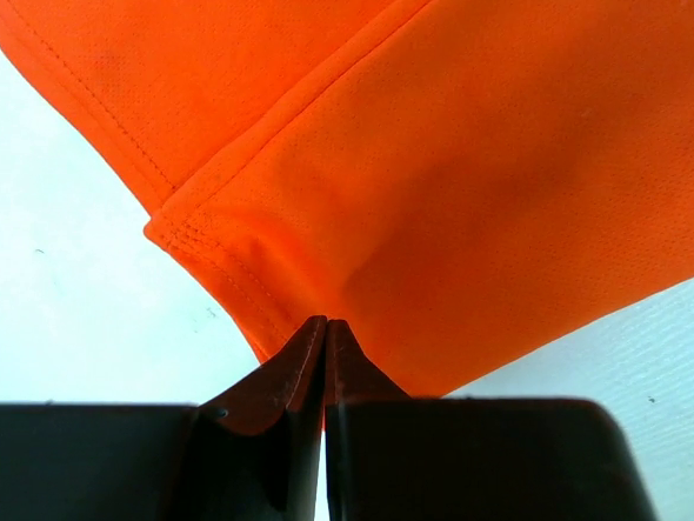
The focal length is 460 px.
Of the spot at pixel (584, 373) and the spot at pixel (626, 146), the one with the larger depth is the spot at pixel (584, 373).
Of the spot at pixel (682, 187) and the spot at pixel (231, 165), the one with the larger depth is the spot at pixel (231, 165).
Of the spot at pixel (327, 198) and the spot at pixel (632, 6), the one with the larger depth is the spot at pixel (327, 198).
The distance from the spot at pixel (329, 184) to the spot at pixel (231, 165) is 3 cm.
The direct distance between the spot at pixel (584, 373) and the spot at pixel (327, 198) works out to 11 cm.
